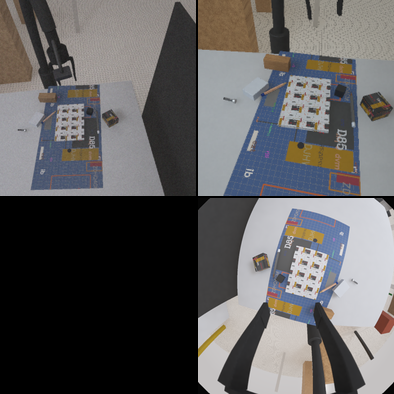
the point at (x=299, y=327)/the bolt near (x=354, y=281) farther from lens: The point at (x=299, y=327).
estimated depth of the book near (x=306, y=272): 32.7 centimetres.
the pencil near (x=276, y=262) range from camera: 32.2 centimetres.
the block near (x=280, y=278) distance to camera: 32.4 centimetres.
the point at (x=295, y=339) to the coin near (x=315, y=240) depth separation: 125.4 centimetres.
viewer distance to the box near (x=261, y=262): 29.5 centimetres.
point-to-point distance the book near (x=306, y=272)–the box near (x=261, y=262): 19.6 centimetres.
